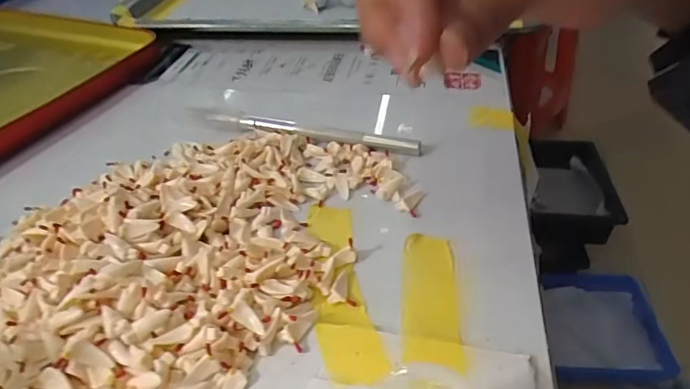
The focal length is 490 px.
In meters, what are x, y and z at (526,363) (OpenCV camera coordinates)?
(0.059, 0.054, 0.157)

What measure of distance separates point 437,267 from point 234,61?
9.36 inches

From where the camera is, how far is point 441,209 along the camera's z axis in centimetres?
21.9

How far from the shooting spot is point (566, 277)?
3.465ft

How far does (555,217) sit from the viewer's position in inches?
40.96

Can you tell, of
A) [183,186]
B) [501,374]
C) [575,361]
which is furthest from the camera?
[575,361]

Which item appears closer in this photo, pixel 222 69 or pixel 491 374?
pixel 491 374

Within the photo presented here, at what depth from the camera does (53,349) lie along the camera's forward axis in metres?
0.161

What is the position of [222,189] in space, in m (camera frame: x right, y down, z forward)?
(-0.056, -0.002, 0.226)

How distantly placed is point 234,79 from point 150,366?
224 millimetres

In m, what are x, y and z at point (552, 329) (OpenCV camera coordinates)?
(0.437, 0.284, 1.028)

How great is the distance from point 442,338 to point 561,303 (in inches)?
39.32

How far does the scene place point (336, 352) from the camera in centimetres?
16.4

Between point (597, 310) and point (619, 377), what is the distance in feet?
0.608

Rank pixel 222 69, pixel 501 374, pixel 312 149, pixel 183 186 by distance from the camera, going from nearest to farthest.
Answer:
pixel 501 374, pixel 183 186, pixel 312 149, pixel 222 69

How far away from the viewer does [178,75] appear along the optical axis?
344mm

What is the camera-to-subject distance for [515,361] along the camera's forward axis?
0.519 ft

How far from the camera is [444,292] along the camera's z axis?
0.185 metres

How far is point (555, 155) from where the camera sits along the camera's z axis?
49.04 inches

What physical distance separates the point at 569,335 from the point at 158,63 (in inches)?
38.64

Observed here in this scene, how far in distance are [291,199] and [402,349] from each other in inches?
3.62

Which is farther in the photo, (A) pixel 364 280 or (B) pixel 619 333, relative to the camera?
(B) pixel 619 333

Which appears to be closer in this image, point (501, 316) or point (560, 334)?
point (501, 316)
